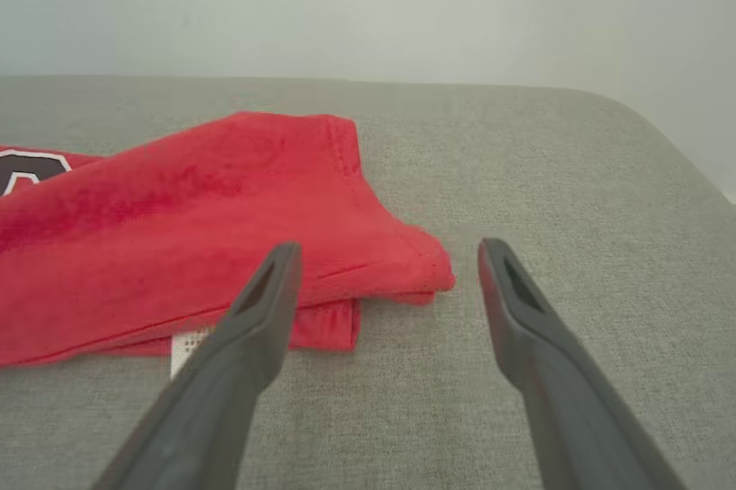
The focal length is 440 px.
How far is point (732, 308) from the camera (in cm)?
25.8
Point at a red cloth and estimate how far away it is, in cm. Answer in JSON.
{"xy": [92, 265], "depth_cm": 18.5}
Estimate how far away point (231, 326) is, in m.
0.083
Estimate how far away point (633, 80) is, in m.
0.631
